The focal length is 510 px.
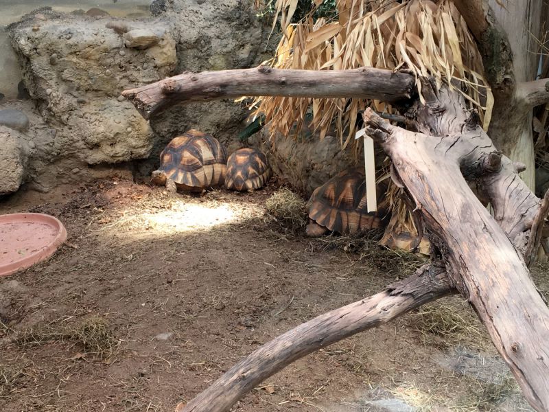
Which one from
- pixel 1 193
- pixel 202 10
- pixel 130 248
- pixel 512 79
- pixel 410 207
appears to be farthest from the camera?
pixel 202 10

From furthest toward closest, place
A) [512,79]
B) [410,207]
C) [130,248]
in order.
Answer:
[130,248] > [512,79] > [410,207]

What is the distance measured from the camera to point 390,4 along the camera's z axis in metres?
3.49

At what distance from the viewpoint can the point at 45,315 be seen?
3148mm

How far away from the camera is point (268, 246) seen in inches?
161

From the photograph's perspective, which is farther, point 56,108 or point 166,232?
point 56,108

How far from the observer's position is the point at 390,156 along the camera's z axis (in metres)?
2.33

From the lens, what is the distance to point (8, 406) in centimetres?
242

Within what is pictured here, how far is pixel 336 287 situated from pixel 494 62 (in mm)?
1758

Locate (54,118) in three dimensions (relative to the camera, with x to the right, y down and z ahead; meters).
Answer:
(-2.33, -0.93, 5.45)

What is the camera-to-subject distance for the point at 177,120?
243 inches

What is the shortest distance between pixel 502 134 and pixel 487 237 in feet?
6.89

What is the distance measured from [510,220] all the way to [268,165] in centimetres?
398

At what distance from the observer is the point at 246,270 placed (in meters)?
3.62

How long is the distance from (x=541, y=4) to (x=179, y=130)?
4076 millimetres

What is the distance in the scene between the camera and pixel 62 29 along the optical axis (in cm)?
529

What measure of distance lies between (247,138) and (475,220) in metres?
4.89

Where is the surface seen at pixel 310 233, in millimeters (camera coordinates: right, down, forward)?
(304, 229, 4348)

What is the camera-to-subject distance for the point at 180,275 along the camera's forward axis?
3547 millimetres

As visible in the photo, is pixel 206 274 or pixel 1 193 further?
pixel 1 193

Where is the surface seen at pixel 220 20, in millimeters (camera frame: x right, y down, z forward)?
(-641, -2200, 6125)

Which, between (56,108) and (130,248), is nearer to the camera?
(130,248)

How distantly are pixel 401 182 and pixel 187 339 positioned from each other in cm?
152
